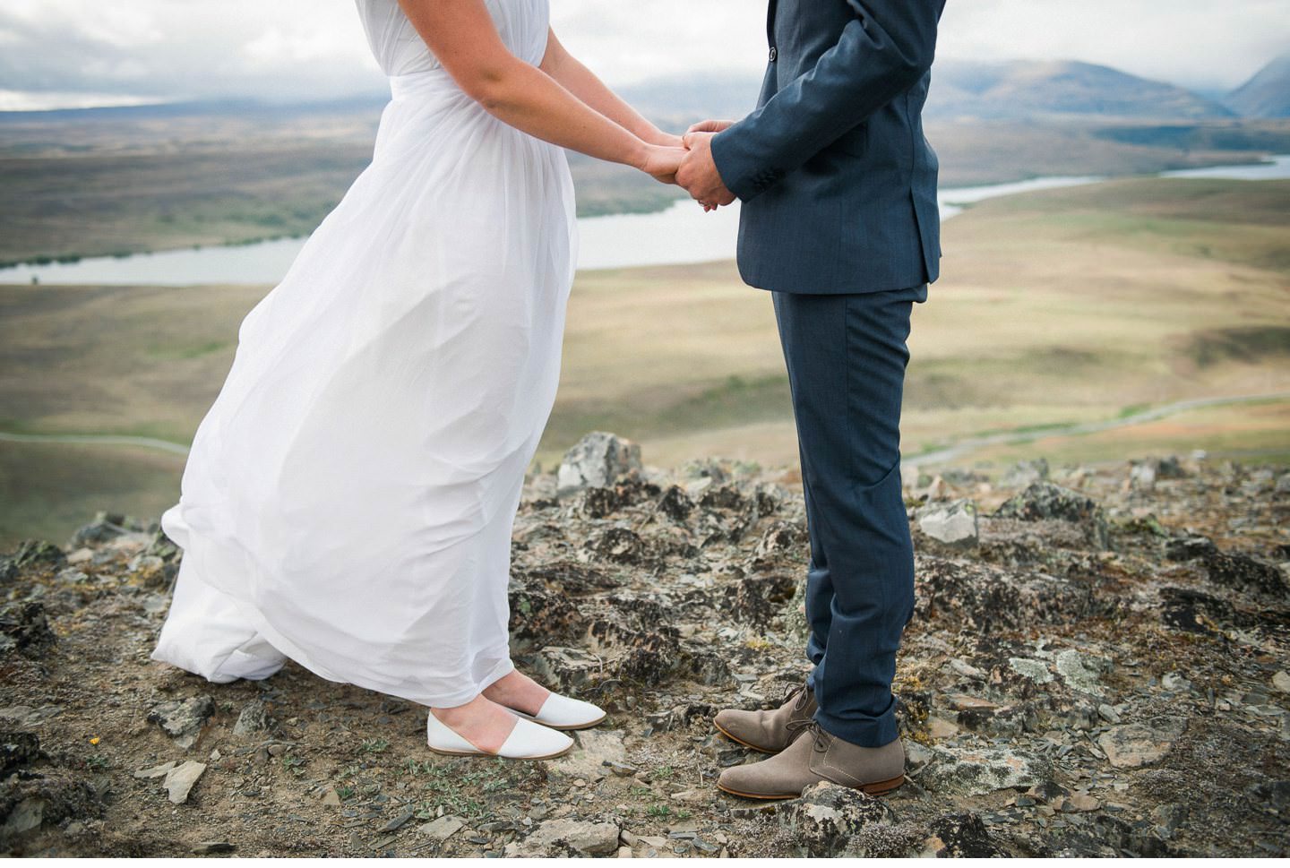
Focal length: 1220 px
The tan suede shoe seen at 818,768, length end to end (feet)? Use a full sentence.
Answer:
The true length of the tan suede shoe seen at 818,768, not its pixel size, is 1.0 ft.
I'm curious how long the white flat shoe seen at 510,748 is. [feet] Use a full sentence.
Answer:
Judging from the image, the white flat shoe seen at 510,748 is about 0.8 ft long.
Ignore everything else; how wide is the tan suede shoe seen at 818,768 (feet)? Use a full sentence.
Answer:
The span of the tan suede shoe seen at 818,768 from edge to edge is 0.3 ft.
